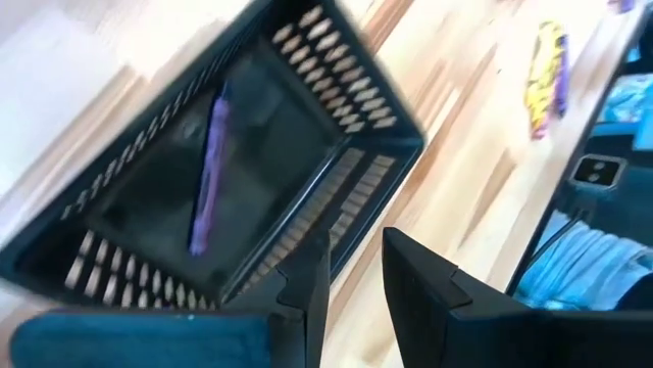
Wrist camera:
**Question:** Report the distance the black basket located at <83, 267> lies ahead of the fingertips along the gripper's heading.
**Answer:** about 0.3 inches

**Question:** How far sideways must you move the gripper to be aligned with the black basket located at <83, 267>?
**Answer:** left 4.0 inches

